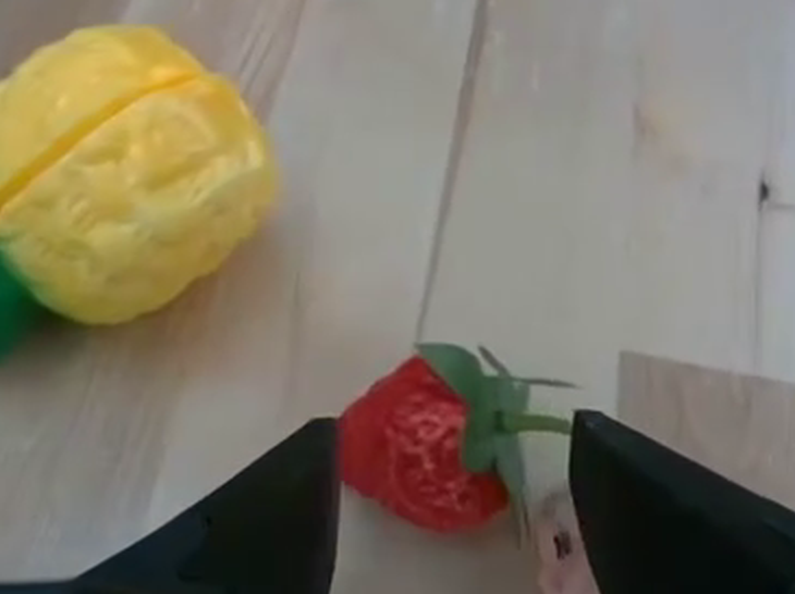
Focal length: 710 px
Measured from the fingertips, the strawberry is 5 mm away.
